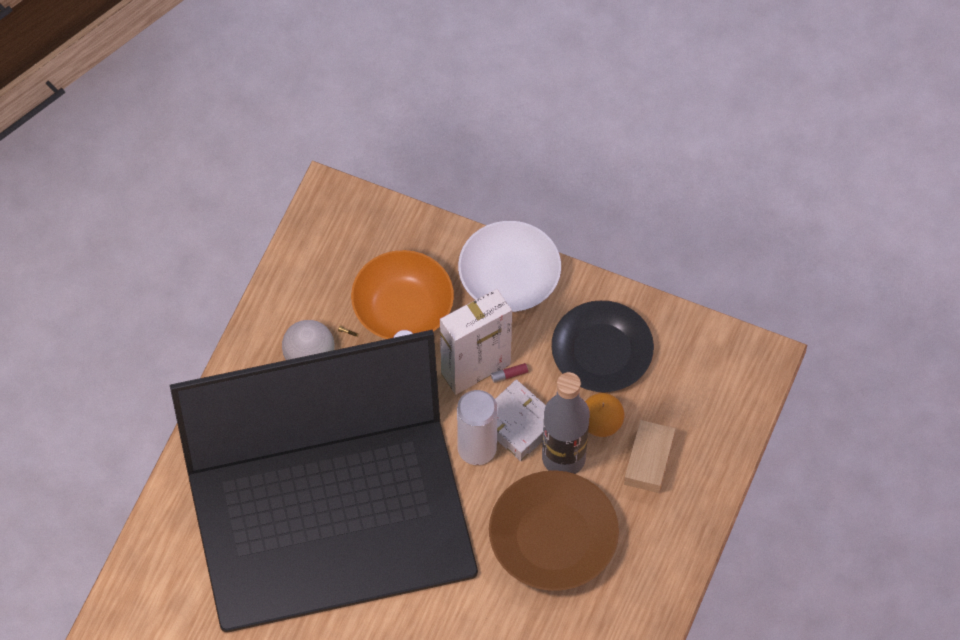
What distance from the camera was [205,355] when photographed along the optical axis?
199.19 inches

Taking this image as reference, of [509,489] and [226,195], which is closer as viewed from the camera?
[509,489]

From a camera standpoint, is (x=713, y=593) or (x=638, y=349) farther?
(x=713, y=593)

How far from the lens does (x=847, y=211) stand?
5184mm

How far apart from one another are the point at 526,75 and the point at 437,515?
4.522 feet

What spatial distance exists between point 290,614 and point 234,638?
0.080 m

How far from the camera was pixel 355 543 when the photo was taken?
4097mm

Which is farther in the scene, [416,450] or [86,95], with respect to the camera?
[86,95]

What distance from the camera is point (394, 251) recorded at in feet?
14.000

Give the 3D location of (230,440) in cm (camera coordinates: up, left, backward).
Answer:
(-16.1, 33.3, -409.5)

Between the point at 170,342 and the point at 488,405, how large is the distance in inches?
45.07

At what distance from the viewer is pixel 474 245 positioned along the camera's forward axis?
428.7 cm

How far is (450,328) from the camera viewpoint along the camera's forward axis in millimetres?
4067

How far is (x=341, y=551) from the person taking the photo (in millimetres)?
4092

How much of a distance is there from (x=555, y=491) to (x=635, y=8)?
1.466 meters

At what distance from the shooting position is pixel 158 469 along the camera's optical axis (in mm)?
4158

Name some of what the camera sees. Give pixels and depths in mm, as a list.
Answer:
- ball (306, 339): 4167 mm
- plate (603, 345): 4239 mm

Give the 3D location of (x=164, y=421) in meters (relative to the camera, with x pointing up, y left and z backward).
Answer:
(-0.165, 0.514, -5.005)
